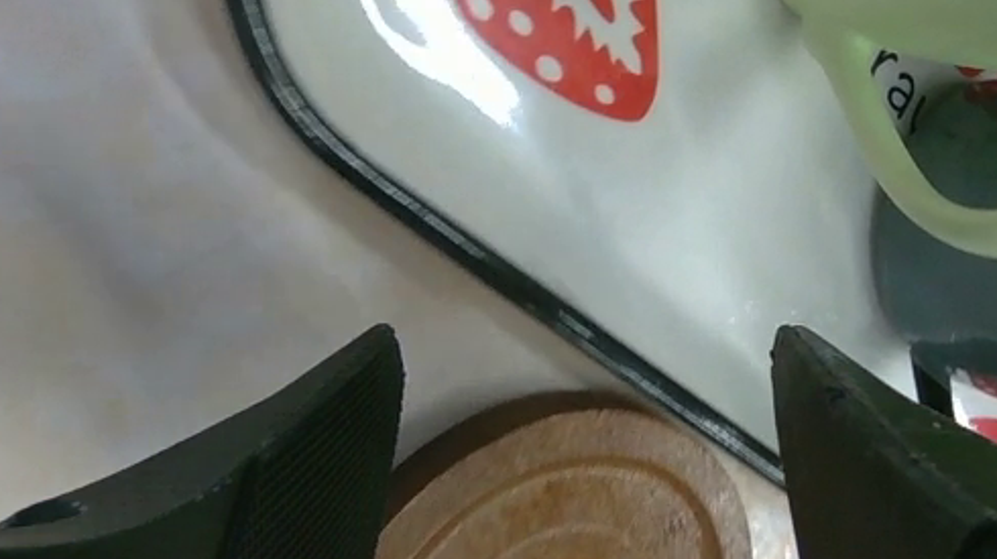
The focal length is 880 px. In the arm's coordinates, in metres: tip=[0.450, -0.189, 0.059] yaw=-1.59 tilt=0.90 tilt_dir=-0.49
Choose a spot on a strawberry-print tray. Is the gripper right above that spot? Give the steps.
Strawberry-print tray: at (519, 37)
Going straight down, the gripper lands at: (500, 315)
Gap right in the image ≈ 0.002 m
Gap up in the image ≈ 0.055 m
Image right, in the arm's axes = (cos(yaw), sin(yaw)) = (cos(-1.59), sin(-1.59)) = (-0.019, -1.000)
Image up, in the arm's axes = (-sin(yaw), cos(yaw)) = (1.000, -0.019)
Move = gap right × image right + gap up × image up = 0.002 × (-0.019, -1.000) + 0.055 × (1.000, -0.019) = (0.055, -0.003) m
Goal = tip + move = (0.450, -0.189) + (0.055, -0.003) = (0.505, -0.192) m
Distance to move = √(0.055² + (-0.003)²) = 0.055 m
Lined up (within 0.02 m)? 0.055 ≥ 0.02, so no
